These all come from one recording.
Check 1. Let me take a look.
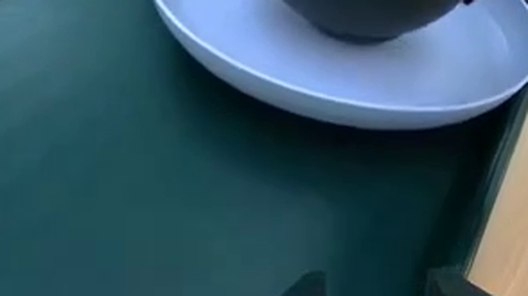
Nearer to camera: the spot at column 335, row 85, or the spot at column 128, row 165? The spot at column 128, row 165.
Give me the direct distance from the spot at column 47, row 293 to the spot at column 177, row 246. About 2.1 in.
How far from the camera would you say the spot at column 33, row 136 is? About 11.6 in.
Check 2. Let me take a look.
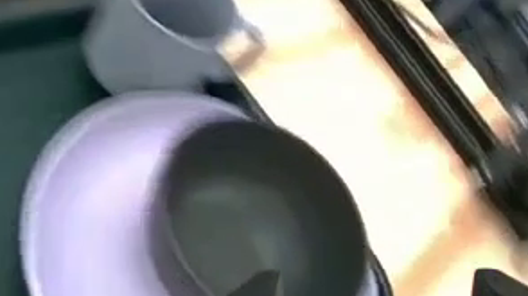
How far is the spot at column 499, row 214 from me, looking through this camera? About 26.0 in.
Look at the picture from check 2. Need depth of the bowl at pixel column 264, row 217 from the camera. About 16.5 in.
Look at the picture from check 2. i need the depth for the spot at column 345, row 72 About 25.4 in.
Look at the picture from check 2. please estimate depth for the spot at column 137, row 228 About 15.4 in.
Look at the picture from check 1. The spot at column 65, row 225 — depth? About 10.2 in.
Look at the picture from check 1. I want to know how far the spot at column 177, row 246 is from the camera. About 10.0 in.
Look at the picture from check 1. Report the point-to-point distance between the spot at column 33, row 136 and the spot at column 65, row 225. About 2.3 in.
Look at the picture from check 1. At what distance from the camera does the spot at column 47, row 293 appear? About 9.2 in.
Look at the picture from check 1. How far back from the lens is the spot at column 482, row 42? About 15.4 in.
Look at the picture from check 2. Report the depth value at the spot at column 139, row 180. About 16.0 in.
